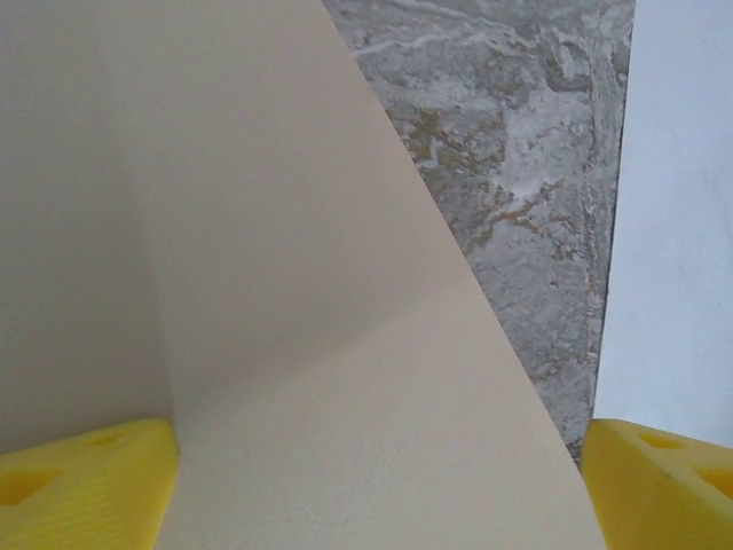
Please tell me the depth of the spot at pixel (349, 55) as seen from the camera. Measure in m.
Approximately 0.114 m.

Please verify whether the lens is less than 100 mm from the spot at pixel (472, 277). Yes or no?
no

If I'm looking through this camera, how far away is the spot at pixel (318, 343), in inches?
4.4 in or so.

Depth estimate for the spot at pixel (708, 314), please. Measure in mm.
Maybe 210 mm.

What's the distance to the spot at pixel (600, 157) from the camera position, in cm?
It's about 16.7 cm away.

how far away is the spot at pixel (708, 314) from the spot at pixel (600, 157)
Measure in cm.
Best guess: 10.6 cm.

